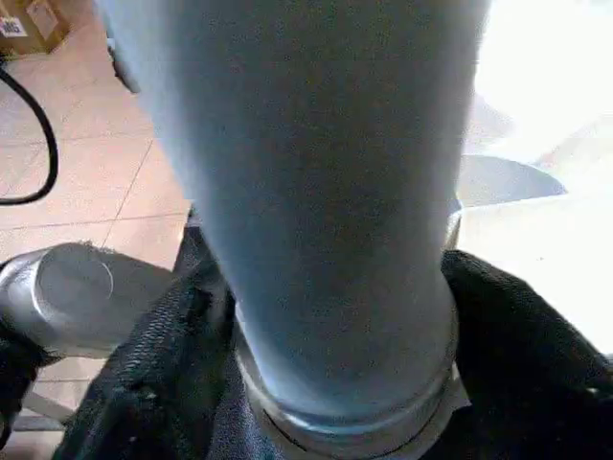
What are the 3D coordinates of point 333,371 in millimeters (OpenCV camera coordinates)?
(6, 28, 76)

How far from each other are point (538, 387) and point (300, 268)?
4.5 cm

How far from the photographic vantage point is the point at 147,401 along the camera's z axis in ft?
0.199

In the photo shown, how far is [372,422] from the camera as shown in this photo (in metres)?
0.083

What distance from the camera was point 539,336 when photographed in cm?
6.5

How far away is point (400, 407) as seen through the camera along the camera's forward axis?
8.3 cm

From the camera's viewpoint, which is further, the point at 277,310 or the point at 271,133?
the point at 277,310

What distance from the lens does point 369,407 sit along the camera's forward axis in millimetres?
81

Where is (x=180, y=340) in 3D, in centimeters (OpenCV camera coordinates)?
(-2.3, 2.0, 7.0)

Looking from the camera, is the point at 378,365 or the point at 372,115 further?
the point at 378,365

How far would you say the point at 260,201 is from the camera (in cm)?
5.3

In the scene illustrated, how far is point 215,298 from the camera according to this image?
8.3 cm

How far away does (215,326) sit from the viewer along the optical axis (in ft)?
0.259

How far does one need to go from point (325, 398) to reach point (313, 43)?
0.227 ft

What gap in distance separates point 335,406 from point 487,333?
35 millimetres

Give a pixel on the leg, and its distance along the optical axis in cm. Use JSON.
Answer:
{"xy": [326, 192], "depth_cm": 5.1}

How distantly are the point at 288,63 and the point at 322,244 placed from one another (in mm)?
26
